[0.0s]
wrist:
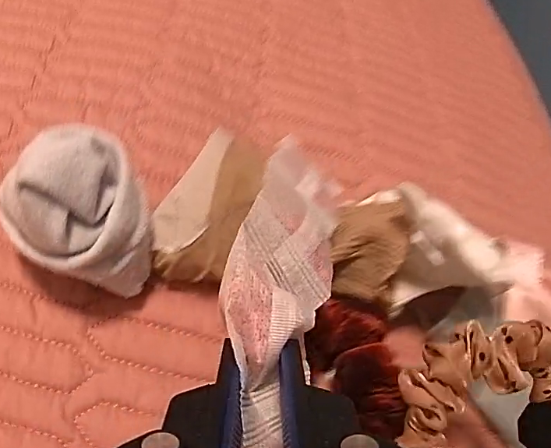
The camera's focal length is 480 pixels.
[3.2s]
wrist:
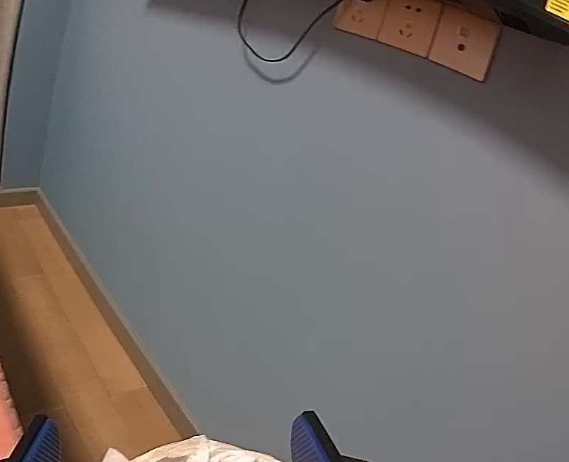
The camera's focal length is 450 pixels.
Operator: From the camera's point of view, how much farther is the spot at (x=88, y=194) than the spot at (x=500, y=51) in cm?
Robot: 78.0 cm
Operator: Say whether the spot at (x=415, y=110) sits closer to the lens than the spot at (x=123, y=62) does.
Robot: yes
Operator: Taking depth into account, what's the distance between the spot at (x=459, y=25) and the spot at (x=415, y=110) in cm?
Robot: 13.6 cm
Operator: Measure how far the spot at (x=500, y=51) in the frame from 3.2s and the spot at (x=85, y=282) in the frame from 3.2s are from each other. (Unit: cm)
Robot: 124.2 cm
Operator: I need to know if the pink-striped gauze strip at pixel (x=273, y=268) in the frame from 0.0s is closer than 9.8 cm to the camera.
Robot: no
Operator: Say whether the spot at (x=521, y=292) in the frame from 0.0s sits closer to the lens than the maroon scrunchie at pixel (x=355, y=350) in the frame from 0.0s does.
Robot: no
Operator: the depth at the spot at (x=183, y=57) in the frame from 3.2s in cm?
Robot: 89.9 cm
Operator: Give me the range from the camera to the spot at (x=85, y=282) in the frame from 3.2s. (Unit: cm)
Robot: 126.5 cm
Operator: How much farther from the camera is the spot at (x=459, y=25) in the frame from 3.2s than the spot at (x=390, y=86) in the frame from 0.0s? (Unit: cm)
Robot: 17.5 cm
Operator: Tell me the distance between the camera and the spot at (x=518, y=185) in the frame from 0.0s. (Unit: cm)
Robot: 32.2 cm
